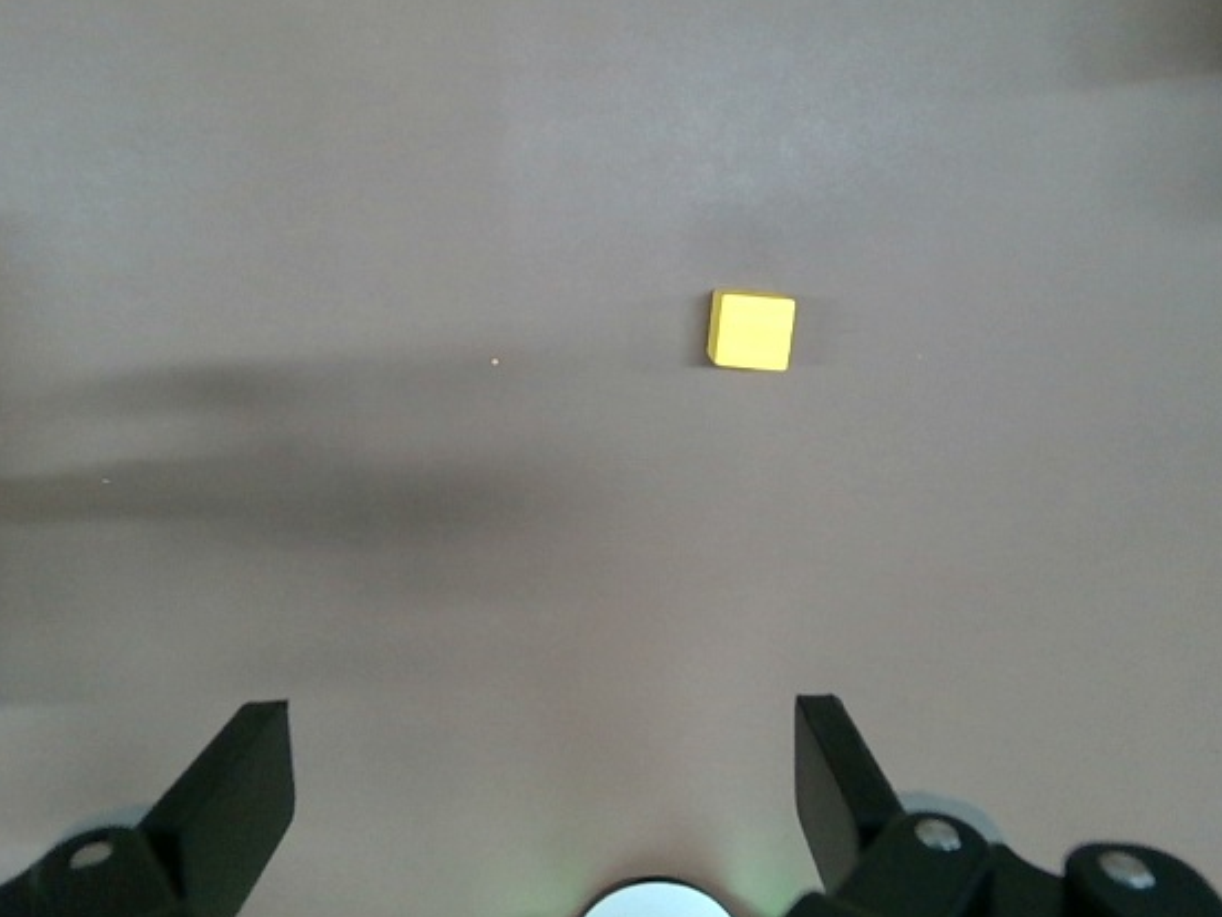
depth of the yellow block - 57.9cm
true width of the yellow block - 5.3cm
